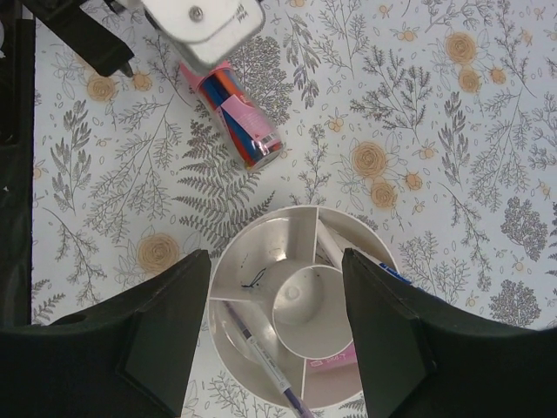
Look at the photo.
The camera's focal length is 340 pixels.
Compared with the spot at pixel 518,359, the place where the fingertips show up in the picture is higher.
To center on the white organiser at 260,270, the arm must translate left.
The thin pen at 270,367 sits 14.1 centimetres from the gripper's fingertips.
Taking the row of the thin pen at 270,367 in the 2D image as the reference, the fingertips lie above it.
